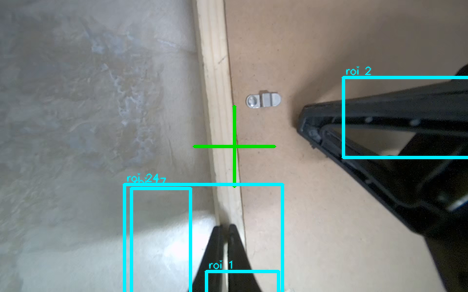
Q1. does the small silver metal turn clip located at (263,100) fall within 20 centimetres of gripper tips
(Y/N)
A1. Y

